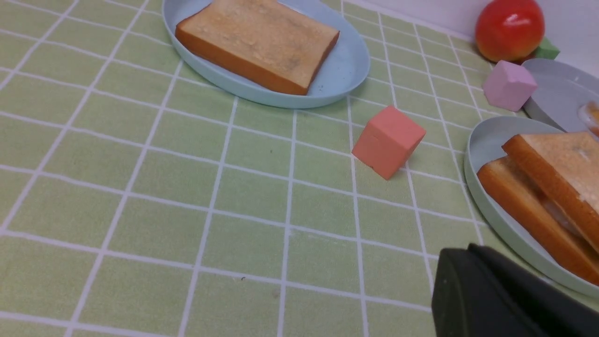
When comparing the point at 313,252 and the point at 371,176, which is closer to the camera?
the point at 313,252

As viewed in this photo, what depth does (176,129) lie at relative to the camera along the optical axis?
303 millimetres

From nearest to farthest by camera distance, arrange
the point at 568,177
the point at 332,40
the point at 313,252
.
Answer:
the point at 313,252 → the point at 568,177 → the point at 332,40

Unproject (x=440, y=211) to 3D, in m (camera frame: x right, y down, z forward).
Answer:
(0.109, 0.030, 0.334)

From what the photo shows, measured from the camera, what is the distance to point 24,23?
332 mm

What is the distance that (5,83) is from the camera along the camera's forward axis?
28.3 cm

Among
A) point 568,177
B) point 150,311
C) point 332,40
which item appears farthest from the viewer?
point 332,40

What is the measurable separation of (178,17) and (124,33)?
52 millimetres

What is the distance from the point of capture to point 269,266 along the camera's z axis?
24.9cm

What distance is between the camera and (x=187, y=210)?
25.8 cm

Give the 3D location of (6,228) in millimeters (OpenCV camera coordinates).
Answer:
(-151, 28, 215)

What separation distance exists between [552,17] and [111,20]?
0.51 metres

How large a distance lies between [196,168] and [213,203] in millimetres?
31

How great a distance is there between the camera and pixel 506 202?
343 mm

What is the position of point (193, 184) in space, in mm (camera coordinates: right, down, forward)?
(-70, 7, 274)

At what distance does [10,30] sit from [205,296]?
10.35 inches

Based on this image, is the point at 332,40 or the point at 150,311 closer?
the point at 150,311

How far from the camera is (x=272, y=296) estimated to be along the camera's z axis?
0.24 meters

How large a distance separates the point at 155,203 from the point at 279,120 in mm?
131

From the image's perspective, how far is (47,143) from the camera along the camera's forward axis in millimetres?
260

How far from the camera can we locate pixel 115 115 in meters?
0.29

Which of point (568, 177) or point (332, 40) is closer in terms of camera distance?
point (568, 177)

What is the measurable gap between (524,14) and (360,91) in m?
0.22
